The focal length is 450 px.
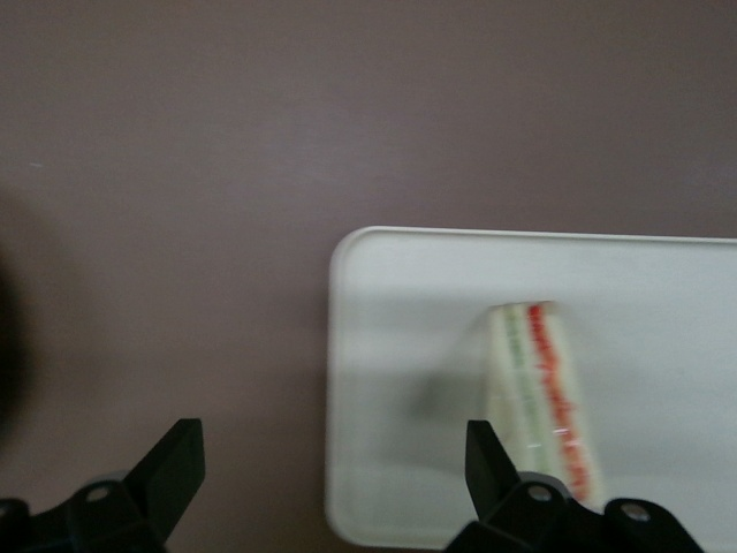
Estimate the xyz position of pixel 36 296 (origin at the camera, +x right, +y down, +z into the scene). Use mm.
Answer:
(-275, 12, 363)

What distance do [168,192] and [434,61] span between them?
0.23 meters

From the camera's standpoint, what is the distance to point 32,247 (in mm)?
359

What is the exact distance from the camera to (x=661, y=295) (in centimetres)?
34.3

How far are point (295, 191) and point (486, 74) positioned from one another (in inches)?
6.60

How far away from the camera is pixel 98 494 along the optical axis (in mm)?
103

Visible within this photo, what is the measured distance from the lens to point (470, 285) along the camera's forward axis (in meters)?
0.35

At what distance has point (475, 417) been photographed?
1.184 feet

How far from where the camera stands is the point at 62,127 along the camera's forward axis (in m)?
0.35

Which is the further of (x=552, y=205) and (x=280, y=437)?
(x=280, y=437)

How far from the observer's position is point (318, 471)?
0.37 metres

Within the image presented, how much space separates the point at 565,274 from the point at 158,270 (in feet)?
1.06

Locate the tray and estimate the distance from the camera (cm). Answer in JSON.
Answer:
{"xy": [392, 347], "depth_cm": 35.6}

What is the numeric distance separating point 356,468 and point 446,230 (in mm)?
207

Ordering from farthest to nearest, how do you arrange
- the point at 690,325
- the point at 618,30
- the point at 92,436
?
the point at 92,436, the point at 690,325, the point at 618,30

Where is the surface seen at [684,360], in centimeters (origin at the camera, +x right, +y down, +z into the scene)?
(24.5, 6.1, 34.8)

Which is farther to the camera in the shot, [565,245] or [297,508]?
[297,508]

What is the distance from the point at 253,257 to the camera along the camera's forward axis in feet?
1.16
